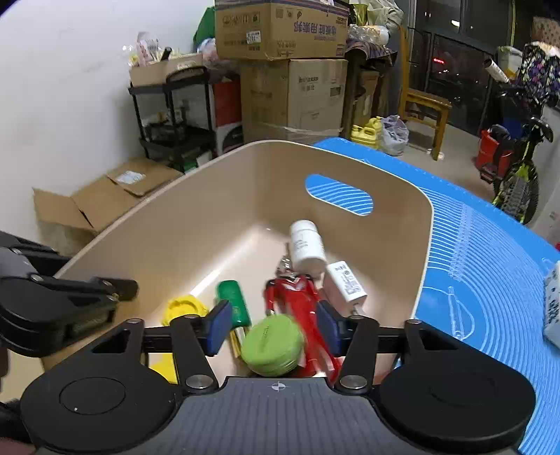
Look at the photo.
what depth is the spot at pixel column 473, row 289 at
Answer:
~27.1 cm
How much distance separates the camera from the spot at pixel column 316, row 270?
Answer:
~26.6 cm
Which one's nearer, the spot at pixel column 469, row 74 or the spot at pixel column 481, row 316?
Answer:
the spot at pixel column 481, row 316
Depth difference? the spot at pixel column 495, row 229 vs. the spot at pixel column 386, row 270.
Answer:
~9.6 cm
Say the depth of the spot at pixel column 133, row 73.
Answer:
~72.7 cm
